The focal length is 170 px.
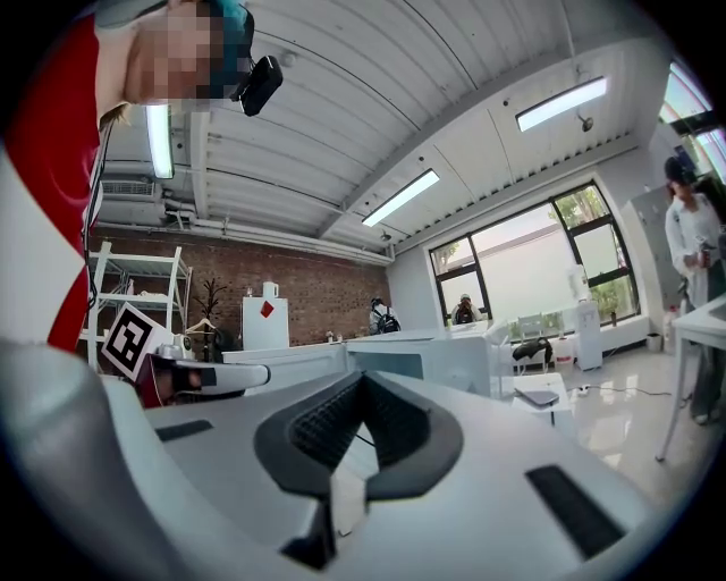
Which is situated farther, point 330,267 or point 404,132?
point 330,267

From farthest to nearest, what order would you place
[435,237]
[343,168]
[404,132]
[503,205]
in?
[435,237]
[503,205]
[343,168]
[404,132]

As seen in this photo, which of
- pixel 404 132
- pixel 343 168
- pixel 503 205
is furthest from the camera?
pixel 503 205

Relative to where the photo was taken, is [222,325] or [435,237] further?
[435,237]

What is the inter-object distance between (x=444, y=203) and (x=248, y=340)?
324.0cm

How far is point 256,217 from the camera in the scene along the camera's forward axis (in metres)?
2.226

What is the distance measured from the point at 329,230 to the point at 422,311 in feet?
7.485

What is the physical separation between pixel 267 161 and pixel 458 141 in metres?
2.048

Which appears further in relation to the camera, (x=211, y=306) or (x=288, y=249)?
(x=288, y=249)

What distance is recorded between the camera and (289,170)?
1.594 metres

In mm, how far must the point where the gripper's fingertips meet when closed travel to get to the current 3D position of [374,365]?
482

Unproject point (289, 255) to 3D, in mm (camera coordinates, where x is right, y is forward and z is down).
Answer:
(-1207, 2646, -500)

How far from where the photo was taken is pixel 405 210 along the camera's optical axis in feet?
8.440

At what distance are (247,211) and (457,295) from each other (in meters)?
3.686

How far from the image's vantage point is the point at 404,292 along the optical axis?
3.613 m

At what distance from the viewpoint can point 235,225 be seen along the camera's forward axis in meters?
1.828

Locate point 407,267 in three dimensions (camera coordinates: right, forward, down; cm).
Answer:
(94.2, 358.6, -41.2)

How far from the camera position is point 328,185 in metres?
1.911

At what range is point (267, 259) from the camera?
7.872 feet

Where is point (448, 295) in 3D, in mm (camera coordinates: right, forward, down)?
(1598, 3031, 172)

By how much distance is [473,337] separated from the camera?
8.18 inches

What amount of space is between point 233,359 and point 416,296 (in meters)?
3.358

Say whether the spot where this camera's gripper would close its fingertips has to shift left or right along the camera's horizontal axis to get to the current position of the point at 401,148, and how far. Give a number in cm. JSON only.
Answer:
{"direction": "right", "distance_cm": 39.0}

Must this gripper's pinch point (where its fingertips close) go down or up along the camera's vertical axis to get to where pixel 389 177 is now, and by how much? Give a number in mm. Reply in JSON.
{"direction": "up", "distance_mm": 1243}

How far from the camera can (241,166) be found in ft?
4.457

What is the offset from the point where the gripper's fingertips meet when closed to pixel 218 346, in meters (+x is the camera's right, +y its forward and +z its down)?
(-1.070, 0.898, 0.393)

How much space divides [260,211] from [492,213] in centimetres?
359.6
